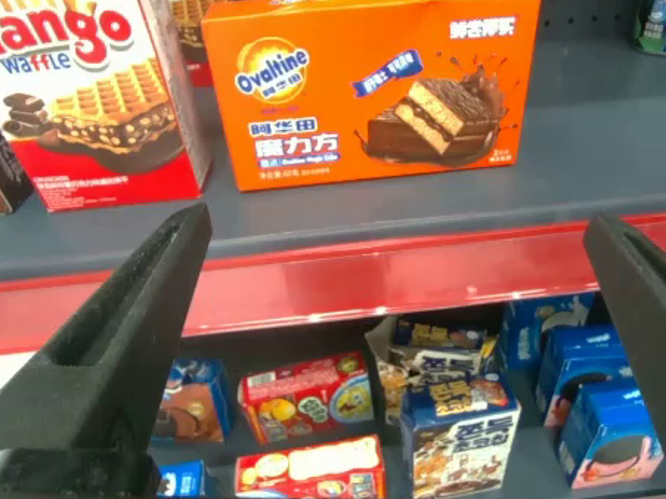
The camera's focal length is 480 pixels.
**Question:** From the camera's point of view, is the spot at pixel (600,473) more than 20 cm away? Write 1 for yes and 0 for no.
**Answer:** 1

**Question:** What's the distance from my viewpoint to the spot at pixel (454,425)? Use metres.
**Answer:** 0.420 m

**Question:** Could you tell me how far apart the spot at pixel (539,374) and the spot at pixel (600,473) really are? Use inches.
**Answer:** 4.6 in

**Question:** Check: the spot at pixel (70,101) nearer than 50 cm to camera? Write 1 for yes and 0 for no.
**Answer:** 1

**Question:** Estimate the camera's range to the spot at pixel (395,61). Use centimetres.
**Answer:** 24.2 cm

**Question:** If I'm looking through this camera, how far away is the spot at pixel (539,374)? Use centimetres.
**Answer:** 56.0 cm

